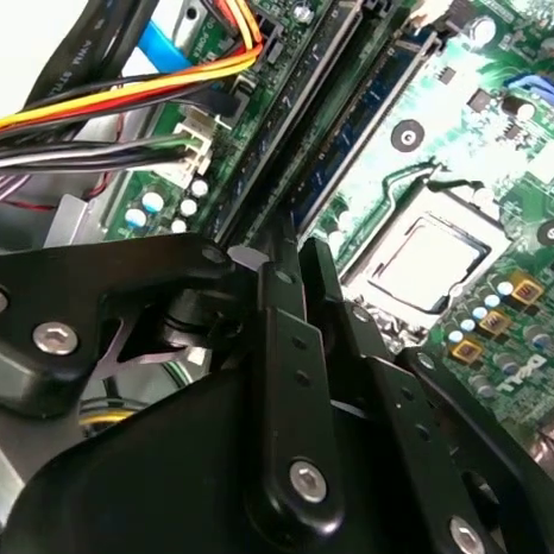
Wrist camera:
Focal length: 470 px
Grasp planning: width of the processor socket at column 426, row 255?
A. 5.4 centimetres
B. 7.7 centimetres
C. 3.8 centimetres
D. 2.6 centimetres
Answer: A
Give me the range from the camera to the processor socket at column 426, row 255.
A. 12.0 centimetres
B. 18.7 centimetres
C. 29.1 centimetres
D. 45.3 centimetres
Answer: B
